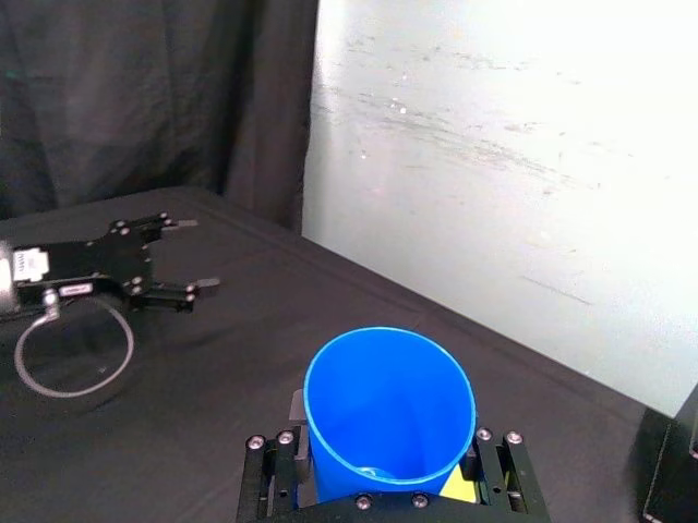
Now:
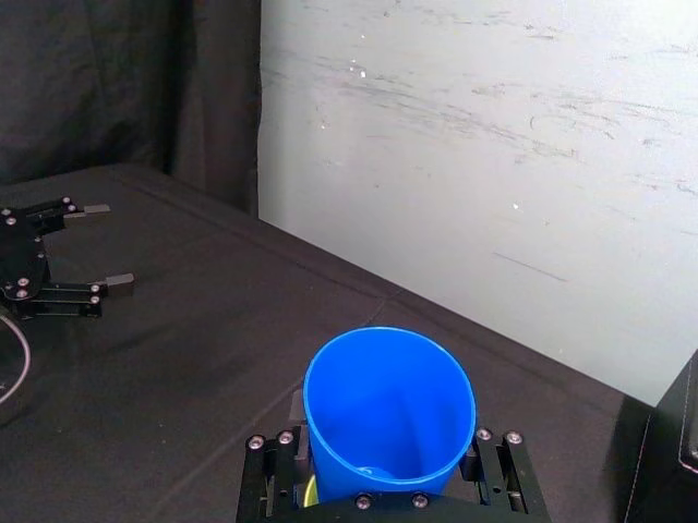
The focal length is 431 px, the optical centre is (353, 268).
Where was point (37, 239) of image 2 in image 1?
[145, 246]
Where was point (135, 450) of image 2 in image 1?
[213, 428]
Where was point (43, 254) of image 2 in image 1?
[149, 258]
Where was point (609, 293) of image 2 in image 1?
[634, 318]
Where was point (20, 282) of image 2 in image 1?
[134, 280]
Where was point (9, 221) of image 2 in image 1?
[123, 231]
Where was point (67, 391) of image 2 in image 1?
[153, 378]
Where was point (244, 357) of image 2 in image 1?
[300, 358]
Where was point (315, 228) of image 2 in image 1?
[352, 250]
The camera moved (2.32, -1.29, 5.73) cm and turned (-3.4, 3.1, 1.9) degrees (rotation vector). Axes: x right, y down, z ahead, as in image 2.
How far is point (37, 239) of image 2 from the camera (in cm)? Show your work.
Match in image 1: (145, 246)
Lens distortion: small
With the camera's turn undone = (145, 246) rotated by (3.4, -3.1, -1.9) degrees = (113, 227)
Disparity in x = 113 - 37 = 76 px
Pixels from centre = 113 - 353 = -240 px
Depth = (focal length * move right - pixels from centre * move ahead) / disparity = (431 * 2.32 - (-240) * 5.73) / 76 = (999.92 - (-1375.2)) / 76 = 2375.12 / 76 = 31.3 cm
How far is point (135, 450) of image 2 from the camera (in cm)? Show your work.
Match in image 1: (213, 428)
Lens distortion: small
With the camera's turn undone = (213, 428) rotated by (3.4, -3.1, -1.9) degrees = (195, 407)
Disparity in x = 195 - 135 = 60 px
Pixels from centre = 195 - 353 = -158 px
Depth = (focal length * move right - pixels from centre * move ahead) / disparity = (431 * 2.32 - (-158) * 5.73) / 60 = (999.92 - (-905.34)) / 60 = 1905.26 / 60 = 31.8 cm
